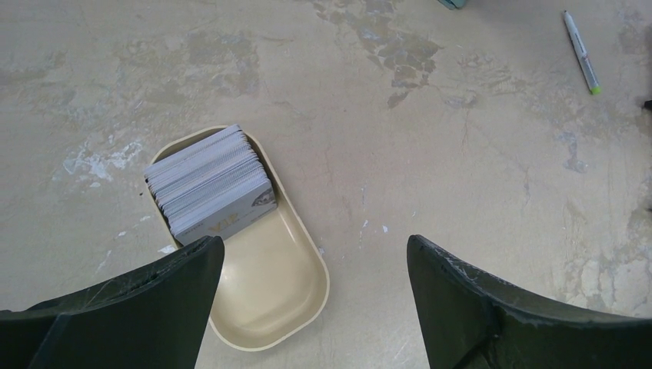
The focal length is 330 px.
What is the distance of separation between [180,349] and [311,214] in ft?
0.76

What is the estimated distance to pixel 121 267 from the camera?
11.35 inches

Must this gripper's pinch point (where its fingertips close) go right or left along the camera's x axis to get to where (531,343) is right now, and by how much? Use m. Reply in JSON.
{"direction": "right", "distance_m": 0.044}

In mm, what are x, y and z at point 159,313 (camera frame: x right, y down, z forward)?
(-48, 35, 92)

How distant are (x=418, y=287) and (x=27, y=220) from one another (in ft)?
1.10

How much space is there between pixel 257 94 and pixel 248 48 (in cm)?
5.6

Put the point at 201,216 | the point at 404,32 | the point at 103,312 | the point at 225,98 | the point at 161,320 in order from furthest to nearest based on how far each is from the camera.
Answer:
the point at 404,32, the point at 225,98, the point at 201,216, the point at 161,320, the point at 103,312

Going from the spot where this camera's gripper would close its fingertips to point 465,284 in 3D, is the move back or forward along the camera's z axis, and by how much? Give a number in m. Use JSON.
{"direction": "back", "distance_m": 0.059}

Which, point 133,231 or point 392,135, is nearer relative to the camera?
point 133,231

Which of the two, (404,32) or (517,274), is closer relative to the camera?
(517,274)

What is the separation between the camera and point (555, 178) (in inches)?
15.80

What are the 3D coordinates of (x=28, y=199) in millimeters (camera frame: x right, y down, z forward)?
(-265, 10, 287)

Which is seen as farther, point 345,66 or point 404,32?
point 404,32

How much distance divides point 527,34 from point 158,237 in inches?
20.57

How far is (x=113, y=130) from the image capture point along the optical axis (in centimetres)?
31.5

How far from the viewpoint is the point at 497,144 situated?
0.40 meters

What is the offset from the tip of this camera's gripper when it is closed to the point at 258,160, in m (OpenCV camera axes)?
(-0.059, -0.050, 0.159)

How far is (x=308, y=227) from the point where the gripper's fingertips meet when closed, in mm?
182

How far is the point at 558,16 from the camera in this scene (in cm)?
47.2

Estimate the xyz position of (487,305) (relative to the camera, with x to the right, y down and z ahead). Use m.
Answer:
(0.036, 0.027, 0.076)

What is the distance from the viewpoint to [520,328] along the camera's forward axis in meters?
0.06

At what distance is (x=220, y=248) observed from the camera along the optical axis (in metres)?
0.14

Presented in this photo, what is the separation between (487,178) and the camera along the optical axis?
1.255 feet

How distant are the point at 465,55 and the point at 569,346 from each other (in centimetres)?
43.9

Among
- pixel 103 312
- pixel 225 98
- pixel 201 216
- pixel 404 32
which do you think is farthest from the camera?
pixel 404 32

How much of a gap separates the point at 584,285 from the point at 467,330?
15.45 inches

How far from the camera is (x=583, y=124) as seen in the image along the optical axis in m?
0.43
